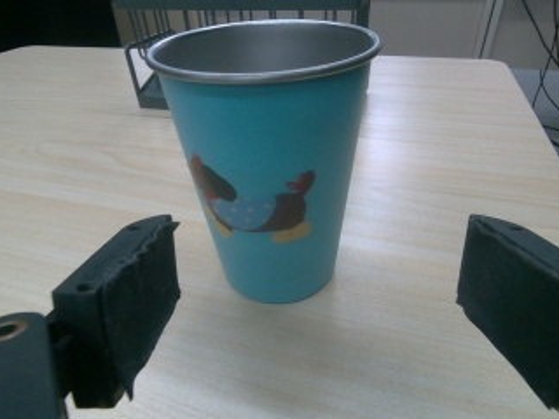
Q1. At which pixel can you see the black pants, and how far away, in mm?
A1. This photo doesn't show any black pants.

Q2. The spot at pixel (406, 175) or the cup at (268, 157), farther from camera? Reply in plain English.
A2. the spot at pixel (406, 175)

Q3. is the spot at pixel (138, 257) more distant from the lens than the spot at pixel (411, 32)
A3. No

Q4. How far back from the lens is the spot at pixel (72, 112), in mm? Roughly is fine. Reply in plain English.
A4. I'd say 414 mm.

